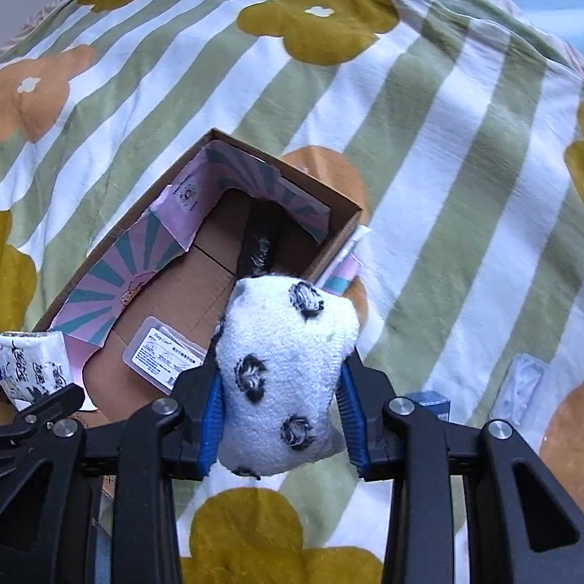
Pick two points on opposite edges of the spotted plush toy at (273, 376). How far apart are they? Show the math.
Physical span ≈ 3.4 cm
Edges: (220, 370), (336, 385)
Span in the image = √((336 − 220)² + (385 − 370)²) = 117 px
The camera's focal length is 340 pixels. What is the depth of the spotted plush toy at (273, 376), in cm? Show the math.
Depth = focal length × physical span ÷ span in the image = 340 × 3.4 ÷ 117 = 9.9 cm
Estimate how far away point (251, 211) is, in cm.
35.4
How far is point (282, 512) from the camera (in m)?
0.25
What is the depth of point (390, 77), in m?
0.38
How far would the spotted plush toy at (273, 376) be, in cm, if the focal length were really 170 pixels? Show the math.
Depth = focal length × physical span ÷ span in the image = 170 × 3.4 ÷ 117 = 4.9 cm
